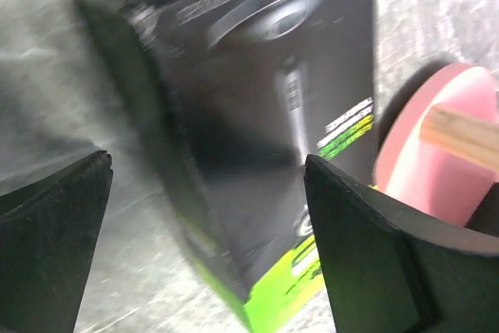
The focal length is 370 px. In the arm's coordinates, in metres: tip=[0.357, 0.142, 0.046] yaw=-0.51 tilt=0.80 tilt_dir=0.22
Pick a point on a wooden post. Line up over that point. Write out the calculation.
Wooden post: pixel (480, 139)
Where the gripper would land: (207, 161)
Gap right in the image ~ 0.205 m
Gap up in the image ~ -0.035 m (measured parallel to the ground, though from here the point appears above the landing spot)
Image right, in the arm's axes = (cos(yaw), sin(yaw)) = (cos(-0.51), sin(-0.51)) = (0.873, -0.488)
Image up, in the arm's axes = (-sin(yaw), cos(yaw)) = (0.488, 0.873)
Move = gap right * image right + gap up * image up = 0.205 * (0.873, -0.488) + (-0.035) * (0.488, 0.873) = (0.162, -0.131) m
New position = tip + move = (0.357, 0.142) + (0.162, -0.131) = (0.519, 0.011) m
Distance to move = sqrt(0.162**2 + (-0.131)**2) = 0.208 m
Lined up to begin with (within 0.02 m)? 0.208 >= 0.02, so no
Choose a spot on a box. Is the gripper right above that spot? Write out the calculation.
Box: pixel (271, 95)
Where the gripper would land: (207, 161)
Gap right in the image ~ 0.014 m
Gap up in the image ~ 0.031 m
Image right, in the arm's axes = (cos(yaw), sin(yaw)) = (cos(-0.51), sin(-0.51)) = (0.873, -0.488)
Image up, in the arm's axes = (-sin(yaw), cos(yaw)) = (0.488, 0.873)
Move = gap right * image right + gap up * image up = 0.014 * (0.873, -0.488) + 0.031 * (0.488, 0.873) = (0.027, 0.020) m
New position = tip + move = (0.357, 0.142) + (0.027, 0.020) = (0.384, 0.162) m
Distance to move = sqrt(0.027**2 + 0.020**2) = 0.034 m
Lined up (within 0.02 m)? 0.034 >= 0.02, so no
